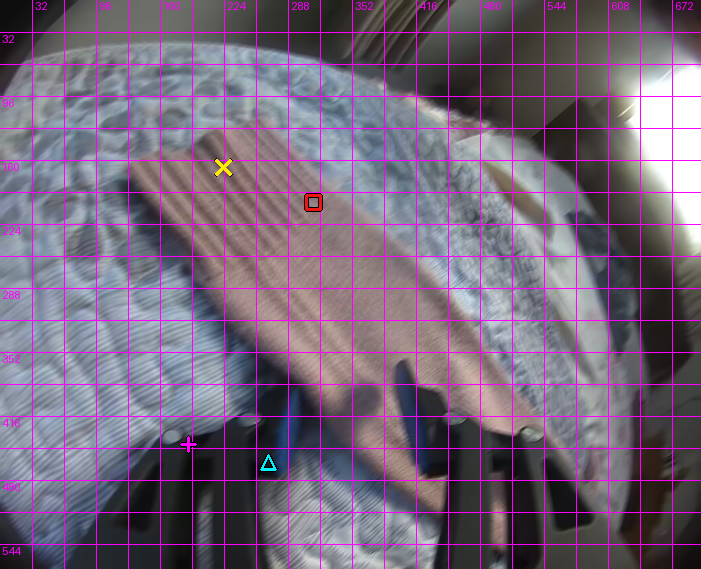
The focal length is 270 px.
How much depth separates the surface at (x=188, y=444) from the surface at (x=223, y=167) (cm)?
5.0cm
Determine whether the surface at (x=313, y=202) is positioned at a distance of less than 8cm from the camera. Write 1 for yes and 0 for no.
0
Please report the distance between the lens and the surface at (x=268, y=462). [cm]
6.2cm
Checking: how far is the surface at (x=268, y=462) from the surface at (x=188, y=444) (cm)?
2.6cm
